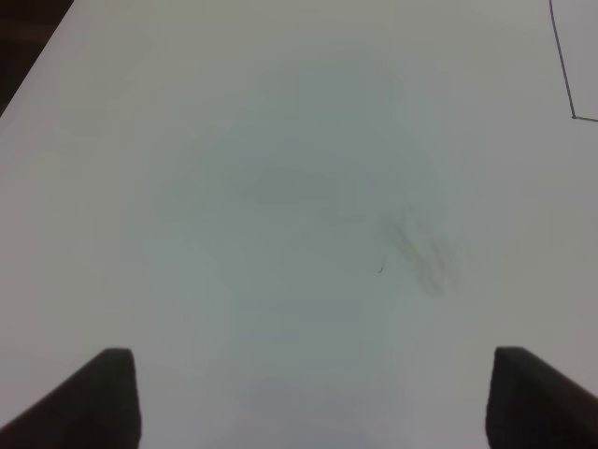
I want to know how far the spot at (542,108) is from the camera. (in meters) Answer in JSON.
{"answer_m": 0.494}

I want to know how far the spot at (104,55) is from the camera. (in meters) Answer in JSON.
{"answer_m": 0.516}

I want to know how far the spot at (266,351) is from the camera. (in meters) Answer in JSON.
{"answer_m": 0.367}

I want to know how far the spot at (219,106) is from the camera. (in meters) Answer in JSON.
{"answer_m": 0.486}

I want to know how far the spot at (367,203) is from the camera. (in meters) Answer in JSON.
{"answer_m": 0.434}

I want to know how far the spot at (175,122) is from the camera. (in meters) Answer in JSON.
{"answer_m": 0.474}

